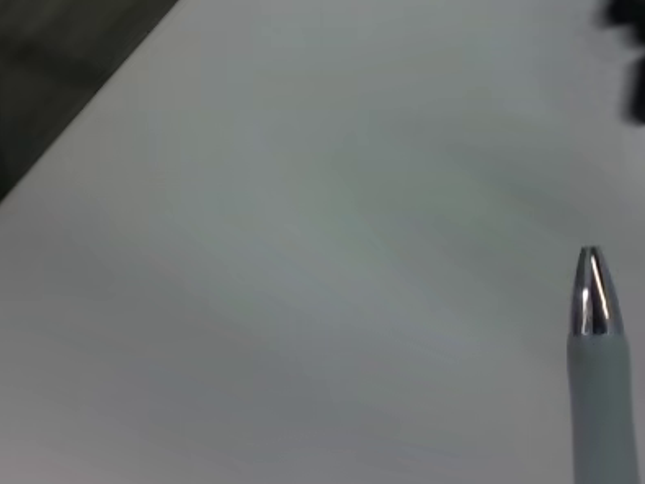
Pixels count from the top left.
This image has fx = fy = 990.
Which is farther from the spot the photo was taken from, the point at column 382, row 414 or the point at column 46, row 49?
The point at column 46, row 49.
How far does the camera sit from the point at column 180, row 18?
410 millimeters.
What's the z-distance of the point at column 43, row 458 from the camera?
320 millimeters.
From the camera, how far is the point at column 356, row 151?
405 millimeters.
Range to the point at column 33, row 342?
336 millimeters.
